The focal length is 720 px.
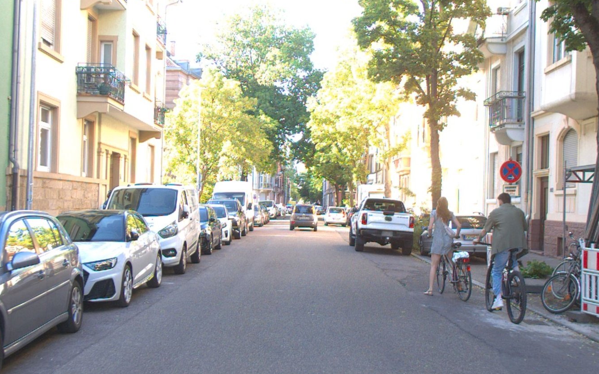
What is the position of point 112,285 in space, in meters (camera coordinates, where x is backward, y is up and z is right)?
(-10.29, -1.35, -2.71)

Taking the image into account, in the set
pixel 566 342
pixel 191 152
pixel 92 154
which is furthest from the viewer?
pixel 191 152

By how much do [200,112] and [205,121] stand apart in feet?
2.52

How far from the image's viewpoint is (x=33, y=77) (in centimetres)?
1807

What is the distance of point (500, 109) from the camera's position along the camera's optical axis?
87.2 ft

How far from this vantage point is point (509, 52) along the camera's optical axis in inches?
1104

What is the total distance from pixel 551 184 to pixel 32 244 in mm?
19130

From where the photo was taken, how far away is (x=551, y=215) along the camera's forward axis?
2317 cm

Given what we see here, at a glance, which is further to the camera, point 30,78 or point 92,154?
point 92,154

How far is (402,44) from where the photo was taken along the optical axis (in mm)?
28874

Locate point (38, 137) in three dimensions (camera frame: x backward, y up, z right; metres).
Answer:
(-19.05, 1.25, -6.99)

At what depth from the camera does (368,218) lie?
2420cm

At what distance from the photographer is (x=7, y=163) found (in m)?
17.1

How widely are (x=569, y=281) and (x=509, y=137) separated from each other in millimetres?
16822

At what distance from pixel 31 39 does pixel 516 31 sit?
1734cm

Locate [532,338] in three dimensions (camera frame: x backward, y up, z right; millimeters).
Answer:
(-9130, -1806, 2905)

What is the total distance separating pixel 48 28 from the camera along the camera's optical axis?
66.3 ft

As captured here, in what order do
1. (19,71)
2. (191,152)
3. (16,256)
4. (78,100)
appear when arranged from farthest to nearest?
(191,152) > (78,100) > (19,71) > (16,256)

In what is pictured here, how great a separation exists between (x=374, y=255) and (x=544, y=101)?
6.70 m

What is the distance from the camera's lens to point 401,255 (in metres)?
23.6

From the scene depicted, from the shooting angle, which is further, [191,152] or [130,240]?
[191,152]

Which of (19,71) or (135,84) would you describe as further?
(135,84)

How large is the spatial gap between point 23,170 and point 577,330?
44.7 feet
